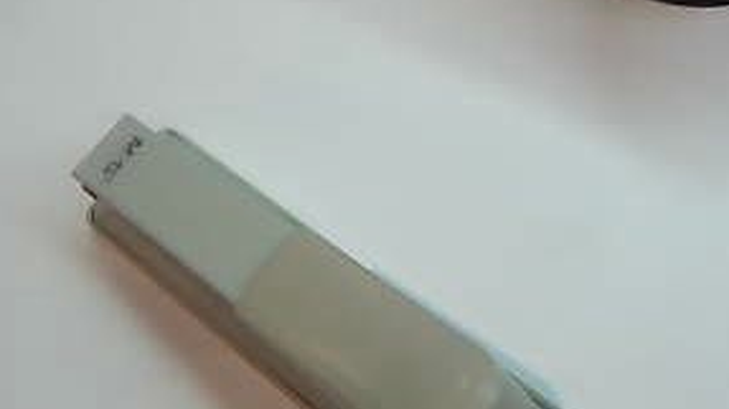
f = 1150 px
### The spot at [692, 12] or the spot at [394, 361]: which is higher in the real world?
the spot at [394, 361]

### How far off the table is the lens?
28.2 cm

